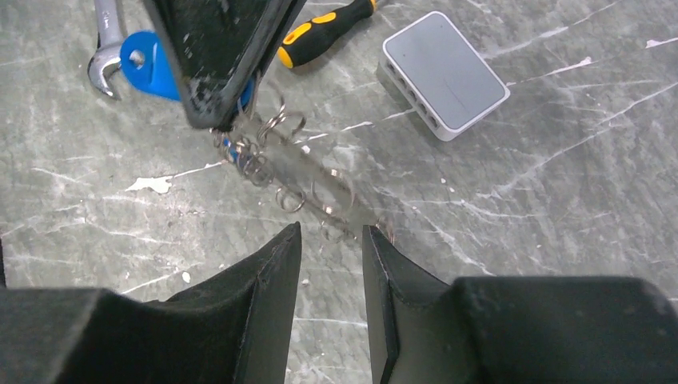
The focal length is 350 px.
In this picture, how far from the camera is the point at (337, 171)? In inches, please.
11.8 inches
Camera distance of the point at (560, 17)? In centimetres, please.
34.3 centimetres
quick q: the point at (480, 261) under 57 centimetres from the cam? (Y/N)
Y
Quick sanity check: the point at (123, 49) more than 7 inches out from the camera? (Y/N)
N
